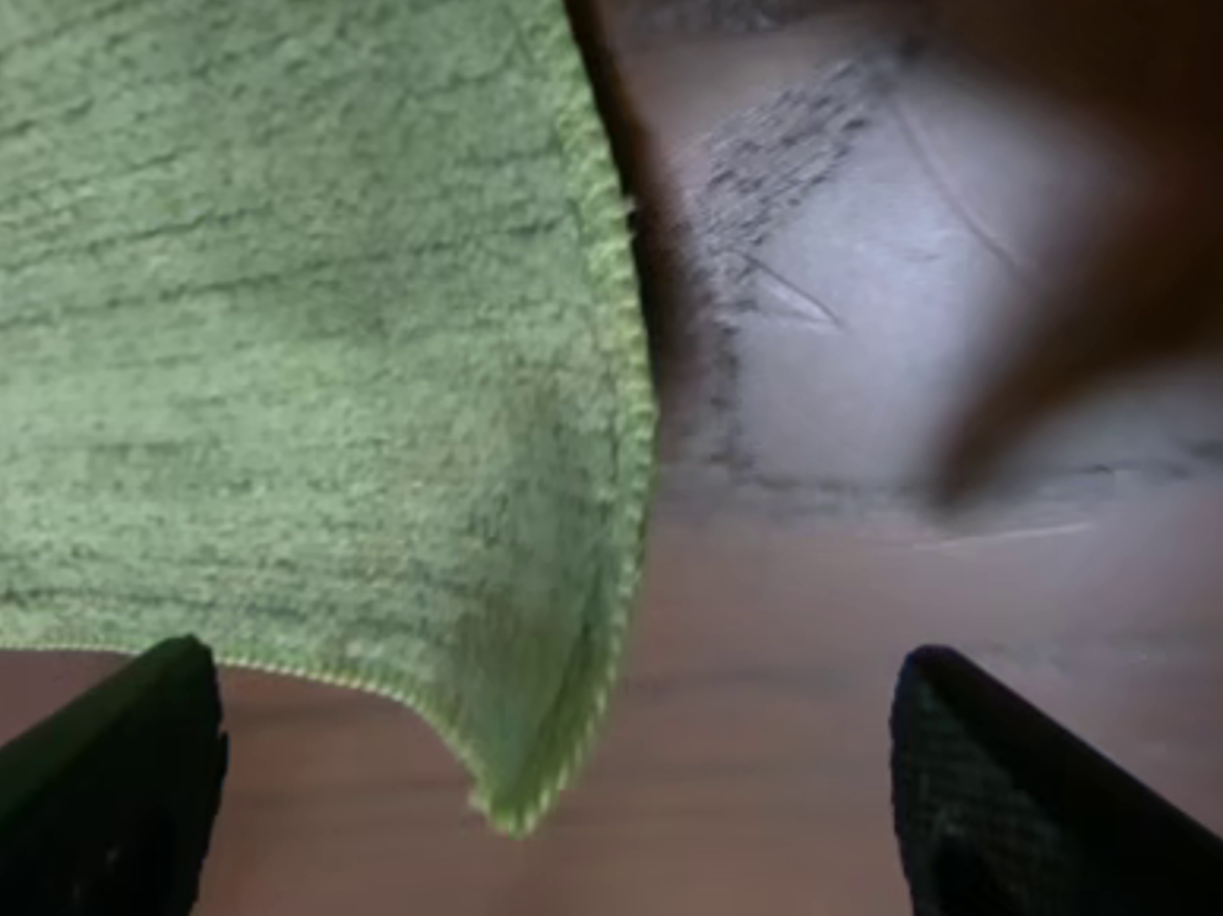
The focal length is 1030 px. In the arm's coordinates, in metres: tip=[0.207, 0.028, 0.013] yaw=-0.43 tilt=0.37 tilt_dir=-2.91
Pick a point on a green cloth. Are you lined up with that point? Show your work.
Green cloth: at (99, 330)
Going straight down, the gripper lands at: (615, 531)
Offset right in the image: about -0.068 m
Offset up in the image: about 0.009 m
Image right, in the arm's axes = (cos(yaw), sin(yaw)) = (cos(-0.43), sin(-0.43)) = (0.909, -0.417)
Image up, in the arm's axes = (-sin(yaw), cos(yaw)) = (0.417, 0.909)
Move = offset right * image right + offset up * image up = -0.068 * (0.909, -0.417) + 0.009 * (0.417, 0.909) = (-0.058, 0.037) m
Goal = tip + move = (0.207, 0.028) + (-0.058, 0.037) = (0.149, 0.065) m
Distance to move = sqrt((-0.058)^2 + 0.037^2) = 0.069 m
Lined up (within 0.02 m)? 0.069 >= 0.02, so no
